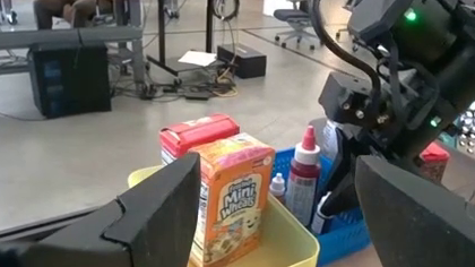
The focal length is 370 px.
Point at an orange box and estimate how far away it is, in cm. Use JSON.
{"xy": [236, 157], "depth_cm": 32.2}
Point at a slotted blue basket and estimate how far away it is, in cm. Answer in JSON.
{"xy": [345, 239], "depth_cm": 36.1}
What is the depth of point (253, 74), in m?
3.491
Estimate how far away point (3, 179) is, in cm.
184.5
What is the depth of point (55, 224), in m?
0.383
